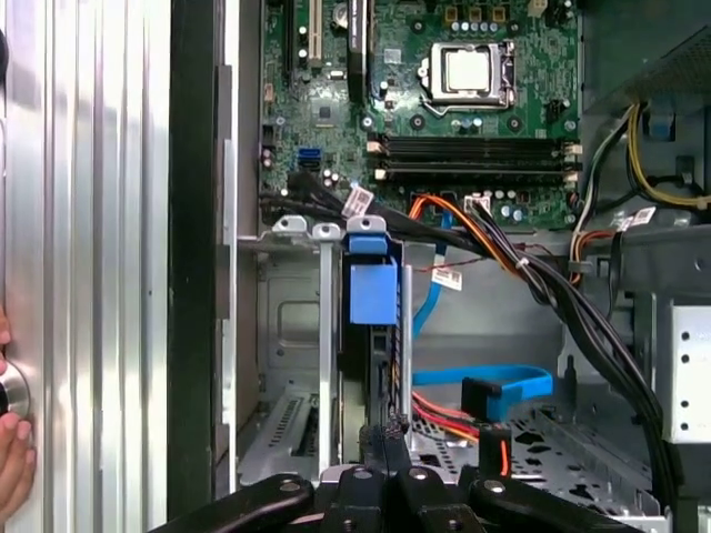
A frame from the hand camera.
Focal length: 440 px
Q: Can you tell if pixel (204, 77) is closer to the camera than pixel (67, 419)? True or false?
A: True
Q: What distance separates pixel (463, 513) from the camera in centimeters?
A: 9.4 cm
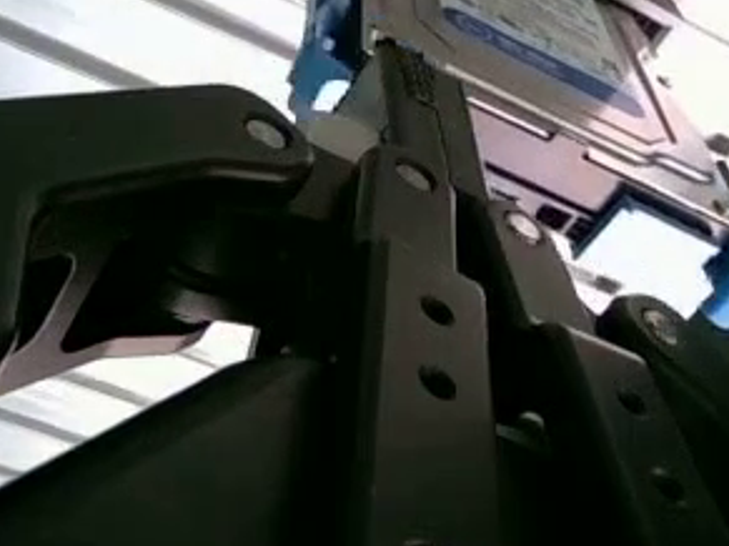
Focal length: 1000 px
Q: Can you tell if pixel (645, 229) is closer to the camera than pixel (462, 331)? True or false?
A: False
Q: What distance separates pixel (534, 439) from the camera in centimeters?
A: 10.1 cm
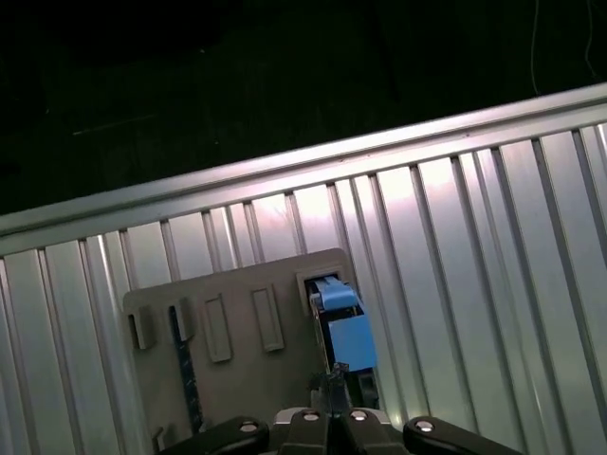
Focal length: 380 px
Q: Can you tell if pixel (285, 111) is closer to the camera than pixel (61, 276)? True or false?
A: False
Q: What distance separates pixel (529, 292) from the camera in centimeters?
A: 34.4 cm
